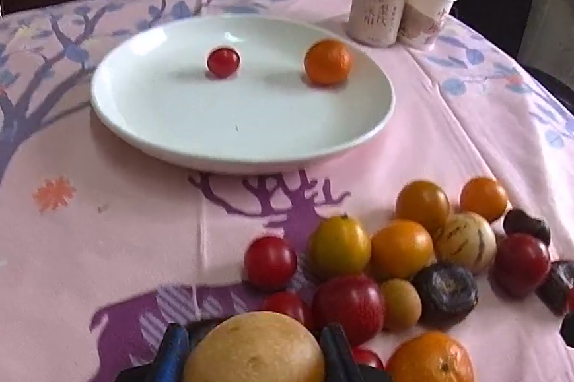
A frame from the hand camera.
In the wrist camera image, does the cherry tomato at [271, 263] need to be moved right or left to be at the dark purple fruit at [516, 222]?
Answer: right
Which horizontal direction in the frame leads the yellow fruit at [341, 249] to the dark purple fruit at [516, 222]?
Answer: right
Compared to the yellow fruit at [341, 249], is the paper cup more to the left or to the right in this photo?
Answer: right
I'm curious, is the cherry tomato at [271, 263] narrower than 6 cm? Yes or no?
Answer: yes
